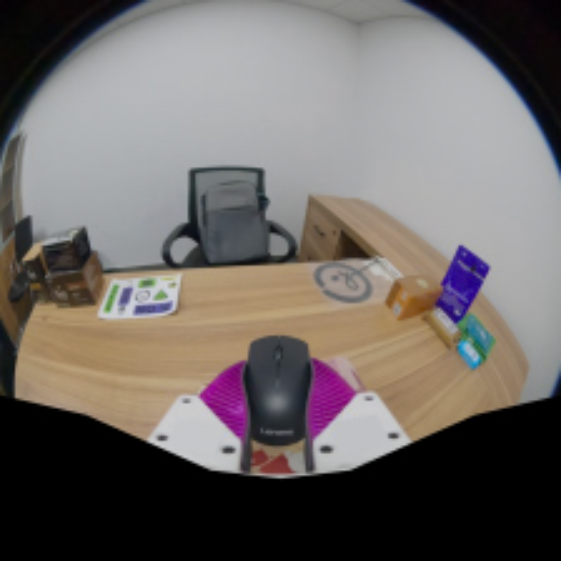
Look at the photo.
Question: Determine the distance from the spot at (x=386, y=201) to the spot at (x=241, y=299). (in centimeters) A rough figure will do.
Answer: 124 cm

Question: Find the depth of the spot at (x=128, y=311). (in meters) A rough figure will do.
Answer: 0.37 m

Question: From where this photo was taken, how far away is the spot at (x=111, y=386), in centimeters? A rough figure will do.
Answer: 23 cm

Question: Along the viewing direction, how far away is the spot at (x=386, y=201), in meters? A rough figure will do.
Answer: 1.25 m

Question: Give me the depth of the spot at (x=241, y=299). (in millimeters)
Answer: 454 mm

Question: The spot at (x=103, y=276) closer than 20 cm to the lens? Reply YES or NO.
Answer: NO

